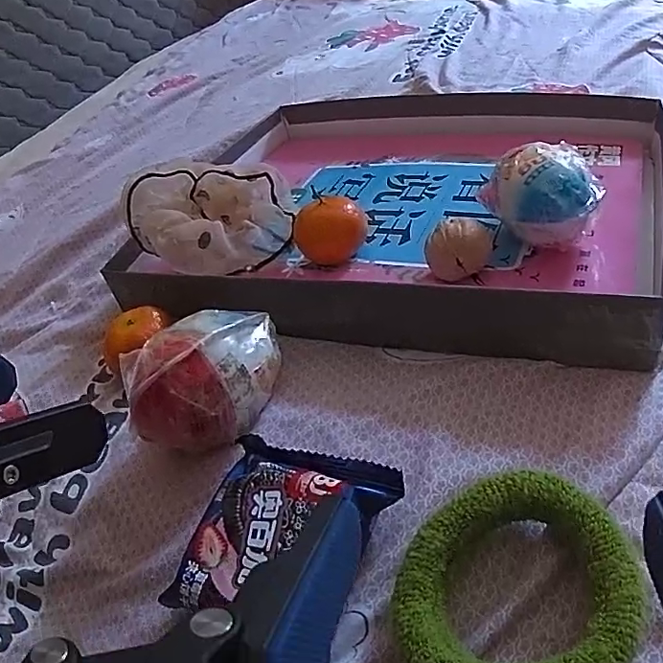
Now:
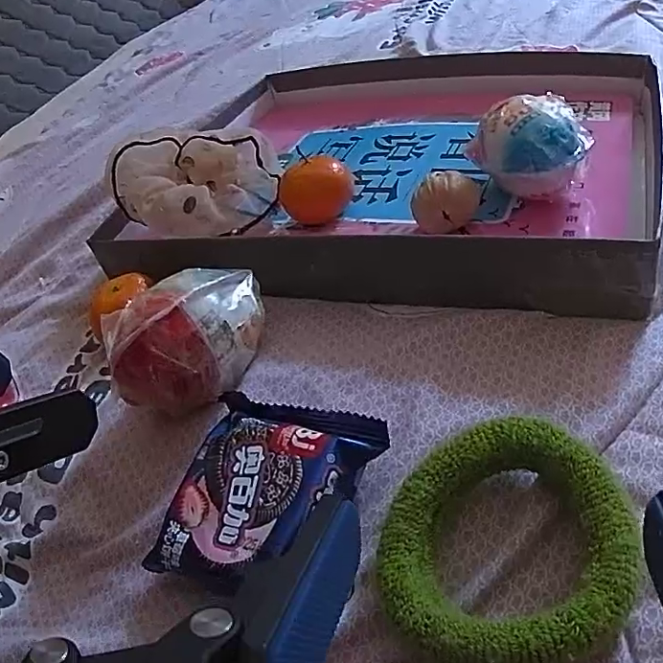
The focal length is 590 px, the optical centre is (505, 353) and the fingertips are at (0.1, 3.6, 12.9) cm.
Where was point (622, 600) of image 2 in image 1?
[626, 648]
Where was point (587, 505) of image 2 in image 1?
[594, 557]
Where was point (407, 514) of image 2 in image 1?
[422, 562]
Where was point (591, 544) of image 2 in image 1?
[598, 595]
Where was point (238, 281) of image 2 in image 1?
[255, 324]
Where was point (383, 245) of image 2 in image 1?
[397, 292]
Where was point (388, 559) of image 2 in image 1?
[403, 605]
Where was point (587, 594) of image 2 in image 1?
[593, 642]
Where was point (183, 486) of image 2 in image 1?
[201, 527]
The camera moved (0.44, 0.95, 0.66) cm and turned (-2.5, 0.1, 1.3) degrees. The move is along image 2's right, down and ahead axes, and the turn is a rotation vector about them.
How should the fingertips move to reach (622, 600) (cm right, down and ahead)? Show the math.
Match in image 1: (626, 648)
Lens distortion: too large to triangulate
Depth ≈ 14.0 cm
Right of the camera ≈ 3.0 cm
Down from the camera ≈ 6.3 cm
Offset = (right, down, depth) - fingertips = (3.0, 6.3, 14.0) - (0.1, 3.6, 12.9) = (2.9, 2.7, 1.1) cm
Between the fingers? no
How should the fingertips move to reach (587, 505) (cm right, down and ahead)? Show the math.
Match in image 1: (594, 557)
Lens distortion: too large to triangulate
Depth ≈ 15.9 cm
Right of the camera = (x - centre x) · depth / focal length = (587 - 505) · 15.9 / 590 = 2.2 cm
Down from the camera = (y - centre y) · depth / focal length = (505 - 353) · 15.9 / 590 = 4.1 cm
Offset = (right, down, depth) - fingertips = (2.2, 4.1, 15.9) - (0.1, 3.6, 12.9) = (2.1, 0.5, 3.0) cm
Between the fingers? no
